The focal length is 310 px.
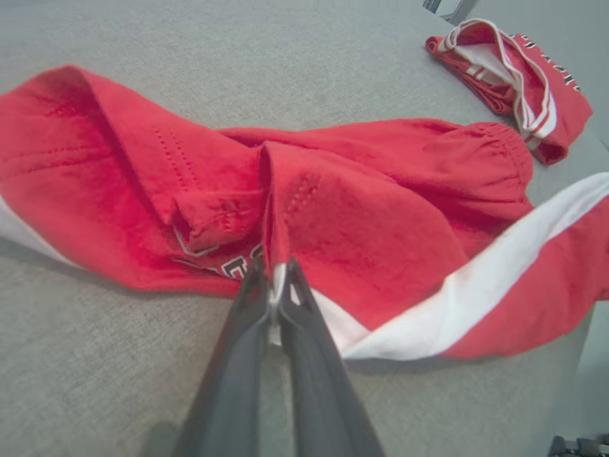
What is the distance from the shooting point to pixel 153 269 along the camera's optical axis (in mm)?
127

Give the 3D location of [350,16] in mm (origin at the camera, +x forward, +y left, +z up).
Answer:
(359, -52, 240)

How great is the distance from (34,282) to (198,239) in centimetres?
6.9

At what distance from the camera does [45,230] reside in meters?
0.10

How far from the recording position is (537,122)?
11.24 inches

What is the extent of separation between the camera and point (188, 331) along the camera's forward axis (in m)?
0.12

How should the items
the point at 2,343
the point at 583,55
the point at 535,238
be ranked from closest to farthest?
the point at 2,343, the point at 535,238, the point at 583,55

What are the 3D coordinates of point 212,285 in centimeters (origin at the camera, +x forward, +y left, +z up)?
(13.3, 4.0, -2.5)

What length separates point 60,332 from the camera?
0.352 feet

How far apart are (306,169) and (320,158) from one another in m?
0.01

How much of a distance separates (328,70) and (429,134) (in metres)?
0.10

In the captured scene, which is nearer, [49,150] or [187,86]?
[49,150]

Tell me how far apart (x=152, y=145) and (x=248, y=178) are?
40mm

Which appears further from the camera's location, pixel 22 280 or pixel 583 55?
pixel 583 55

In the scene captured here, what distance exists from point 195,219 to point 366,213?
72 millimetres

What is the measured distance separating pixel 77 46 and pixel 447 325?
0.912 ft

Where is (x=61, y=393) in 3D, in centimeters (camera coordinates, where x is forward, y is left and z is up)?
(9.8, 8.6, -5.9)

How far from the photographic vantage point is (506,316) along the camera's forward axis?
0.480 ft

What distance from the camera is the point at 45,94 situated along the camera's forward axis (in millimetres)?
107

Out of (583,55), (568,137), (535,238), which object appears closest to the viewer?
(535,238)

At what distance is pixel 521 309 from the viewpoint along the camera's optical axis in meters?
0.15

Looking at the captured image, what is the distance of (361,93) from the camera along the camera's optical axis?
0.26 m

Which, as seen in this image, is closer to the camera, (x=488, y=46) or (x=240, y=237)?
(x=240, y=237)
